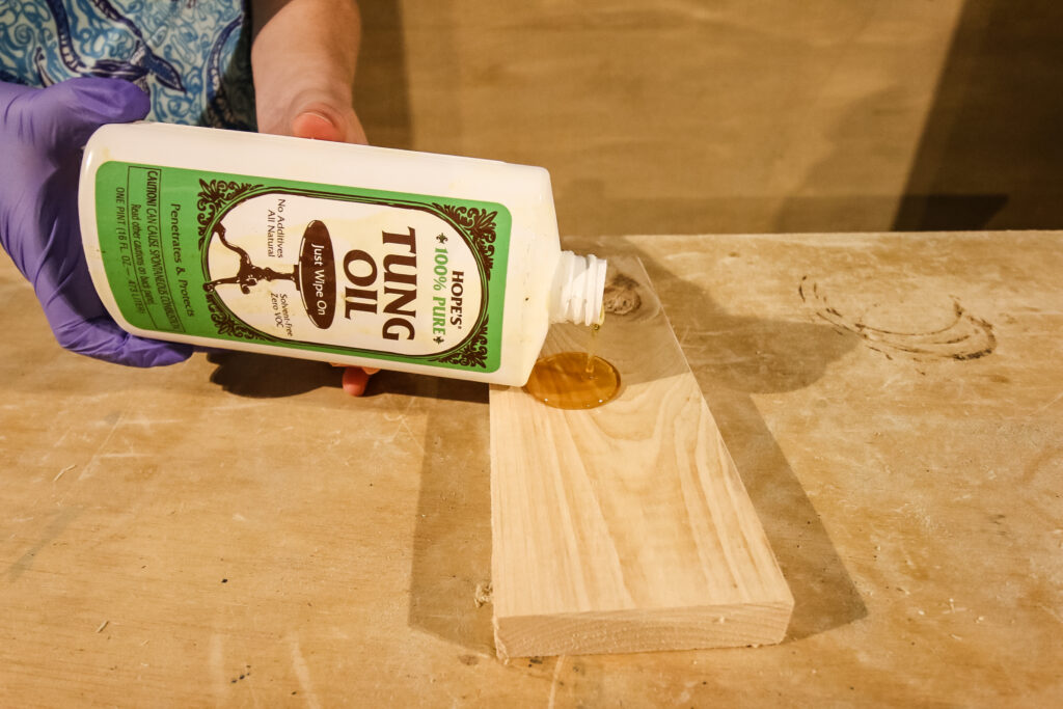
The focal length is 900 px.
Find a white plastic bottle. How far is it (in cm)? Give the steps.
Position in the image: (329, 251)
Edge pixels: (79, 209), (602, 294)
Size in pixels = √((602 − 79)² + (294 − 209)²) = 530 px
True size ≈ 20.1 cm
Distance from the camera = focal length × true size / size in pixels = 900 × 20.1 / 530 = 34.1 cm
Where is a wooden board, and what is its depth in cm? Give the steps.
Position in the image: (624, 506)
Edge pixels: (611, 261), (650, 650)
Size in pixels = √((650 − 611)² + (650 − 261)²) = 391 px
True size ≈ 13.9 cm
Distance from the camera = focal length × true size / size in pixels = 900 × 13.9 / 391 = 32.0 cm
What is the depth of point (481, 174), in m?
0.337
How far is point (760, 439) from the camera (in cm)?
38.6
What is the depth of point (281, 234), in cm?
34.0
